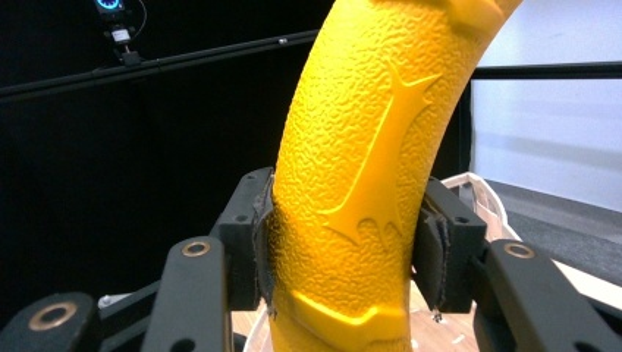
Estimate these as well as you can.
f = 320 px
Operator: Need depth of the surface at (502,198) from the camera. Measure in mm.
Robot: 1651 millimeters
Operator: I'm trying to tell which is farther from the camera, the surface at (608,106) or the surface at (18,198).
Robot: The surface at (608,106)
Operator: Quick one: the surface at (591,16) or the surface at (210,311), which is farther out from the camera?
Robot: The surface at (591,16)
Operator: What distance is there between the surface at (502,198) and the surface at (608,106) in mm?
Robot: 611 millimeters
